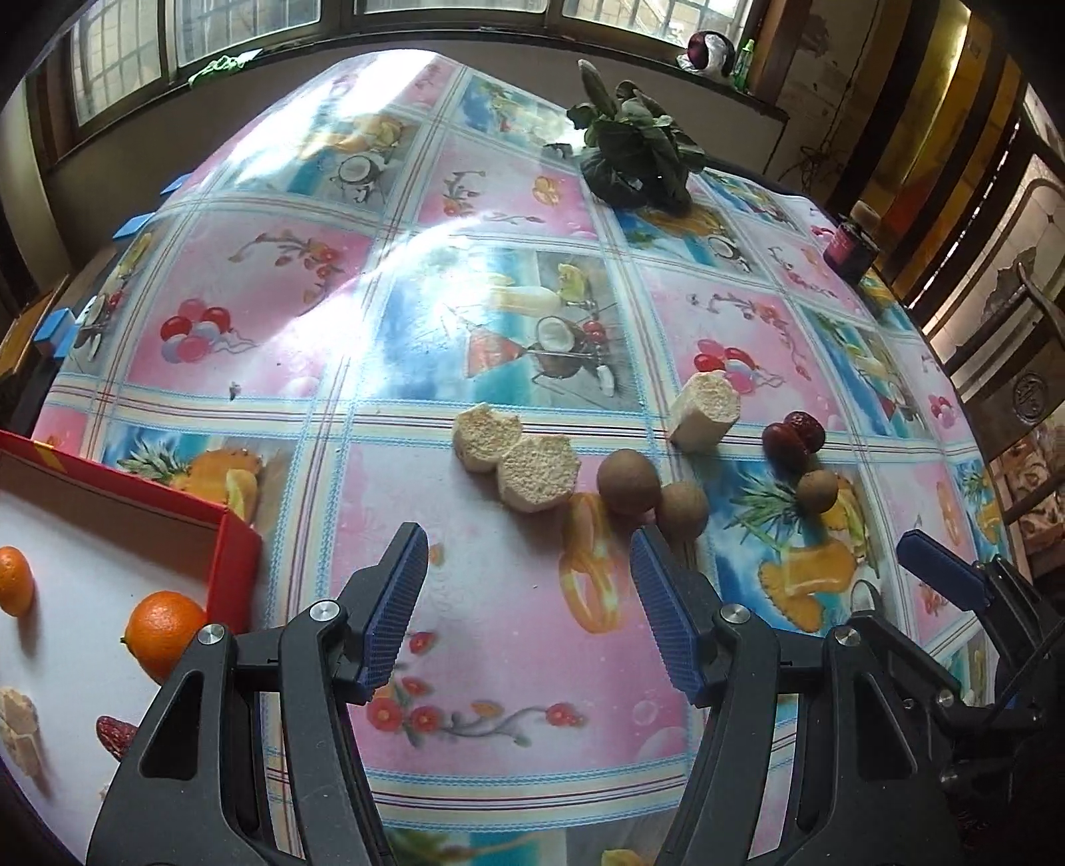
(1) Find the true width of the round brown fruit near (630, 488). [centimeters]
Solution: About 2.2 centimeters across.
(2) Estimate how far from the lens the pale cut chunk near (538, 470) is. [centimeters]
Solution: Maybe 14.3 centimeters.
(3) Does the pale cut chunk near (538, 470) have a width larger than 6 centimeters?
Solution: Nope.
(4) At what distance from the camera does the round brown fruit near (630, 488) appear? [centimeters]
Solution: About 14.2 centimeters from the camera.
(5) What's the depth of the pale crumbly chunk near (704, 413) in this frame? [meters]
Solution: Close to 0.156 meters.
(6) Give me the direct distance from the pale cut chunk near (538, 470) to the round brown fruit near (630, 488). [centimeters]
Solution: Close to 3.4 centimeters.
